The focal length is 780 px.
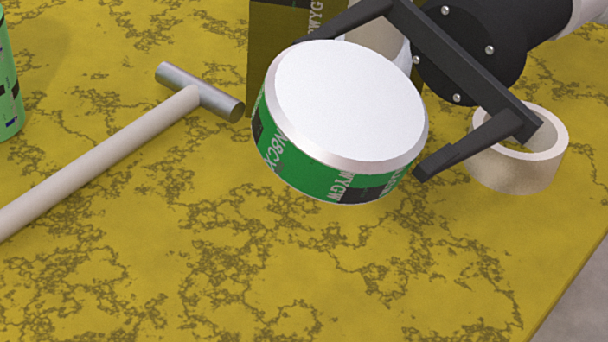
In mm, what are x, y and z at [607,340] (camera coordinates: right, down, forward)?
(563, 316, 1455)

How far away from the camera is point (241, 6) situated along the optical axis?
1.02 m

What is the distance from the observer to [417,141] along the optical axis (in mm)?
375

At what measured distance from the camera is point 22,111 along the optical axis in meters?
0.80

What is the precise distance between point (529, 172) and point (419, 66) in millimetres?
351

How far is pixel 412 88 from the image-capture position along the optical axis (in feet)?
1.30

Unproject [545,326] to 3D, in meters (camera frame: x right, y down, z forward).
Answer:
(0.453, 0.291, 1.467)

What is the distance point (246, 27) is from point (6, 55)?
331 millimetres

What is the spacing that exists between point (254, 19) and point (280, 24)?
0.086 feet

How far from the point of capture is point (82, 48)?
3.027 ft

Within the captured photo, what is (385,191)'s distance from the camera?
383 mm

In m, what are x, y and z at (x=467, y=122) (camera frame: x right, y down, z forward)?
(0.184, -0.055, 0.880)

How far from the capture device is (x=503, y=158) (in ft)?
2.54

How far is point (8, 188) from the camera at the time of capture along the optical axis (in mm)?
745

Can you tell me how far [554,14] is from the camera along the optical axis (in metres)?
0.48
